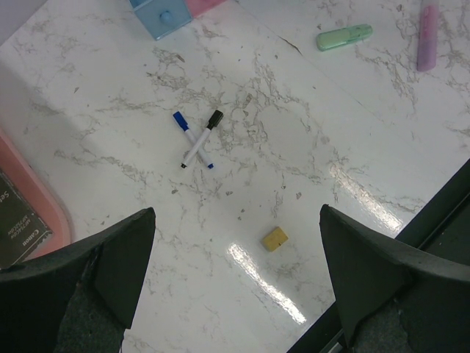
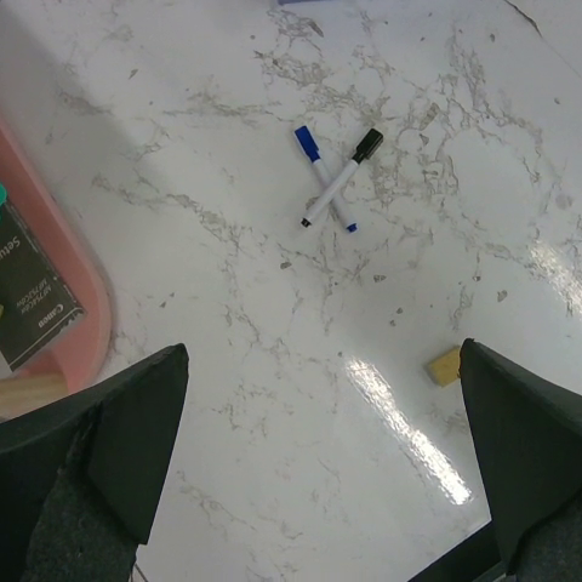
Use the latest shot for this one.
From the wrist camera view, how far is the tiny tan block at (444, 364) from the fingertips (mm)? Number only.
267

